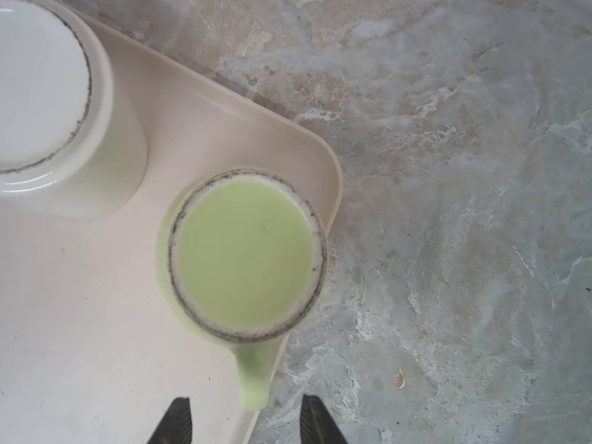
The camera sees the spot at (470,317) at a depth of 25.7 cm.
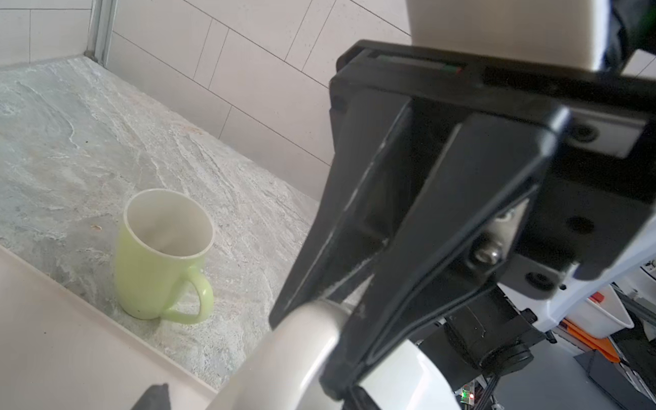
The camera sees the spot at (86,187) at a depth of 37.6 cm.
